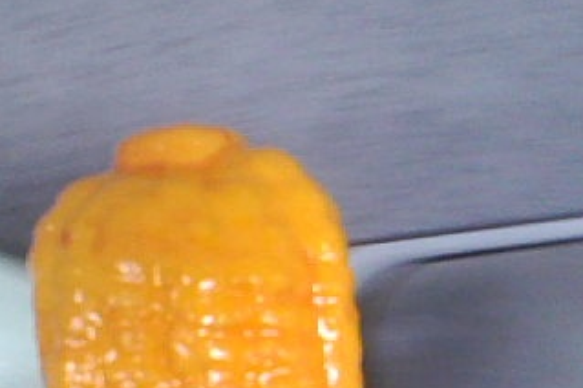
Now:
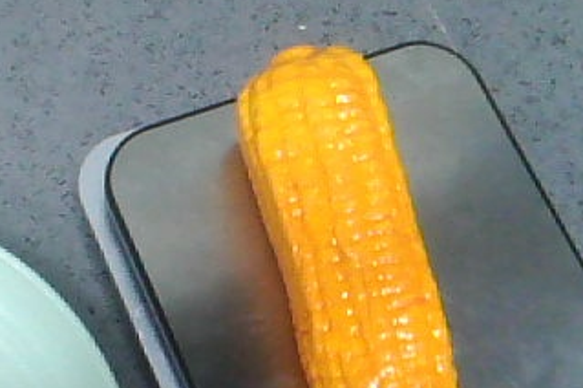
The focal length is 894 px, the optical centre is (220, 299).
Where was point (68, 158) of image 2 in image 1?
hidden
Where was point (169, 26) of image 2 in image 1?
[415, 93]
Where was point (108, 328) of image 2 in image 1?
out of view
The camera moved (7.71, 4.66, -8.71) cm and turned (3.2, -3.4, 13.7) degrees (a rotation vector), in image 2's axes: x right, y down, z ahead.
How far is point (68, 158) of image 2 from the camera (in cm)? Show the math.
Same point in image 1: hidden, so can't triangulate
Depth by eye: about 32.0 cm
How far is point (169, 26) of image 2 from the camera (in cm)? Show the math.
Same point in image 1: (415, 93)
Lens distortion: small
With the camera's turn undone = (415, 93) rotated by (-3.2, 3.4, -13.7) degrees = (419, 96)
Disparity in x = 419 - 169 = 250 px
Pixels from centre = 419 - 220 = 199 px
Depth = (focal length * move right - pixels from centre * move ahead) / disparity = (894 * 7.71 - 199 * (-8.71)) / 250 = (6892.74 - (-1733.29)) / 250 = 8626.03 / 250 = 34.5 cm
